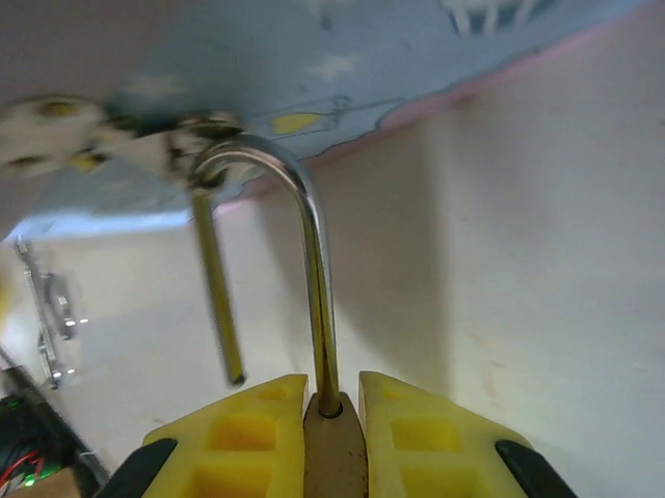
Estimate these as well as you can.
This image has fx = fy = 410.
i need the depth for the surface at (259, 197)
Report lengths in centimetres. Reply in plain English. -> It's about 12.4cm away.
Find the distance between the surface at (144, 408) and the camera. Report lengths in centimetres. Reply in plain English. -> 20.5cm from the camera.
Answer this for the image: the surface at (32, 320) closer to the camera than the surface at (521, 115)? (yes/no) -> No
